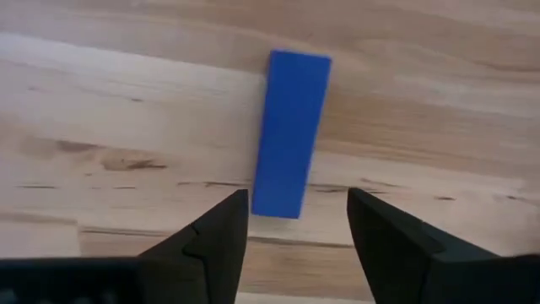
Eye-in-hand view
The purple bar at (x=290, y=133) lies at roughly 13 cm from the camera.
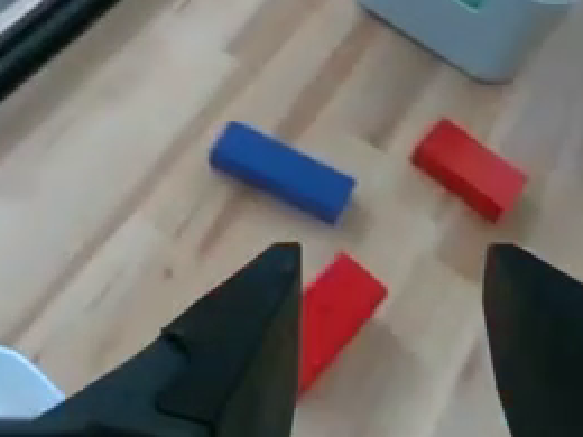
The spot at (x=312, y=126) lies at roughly 41 cm from the camera.
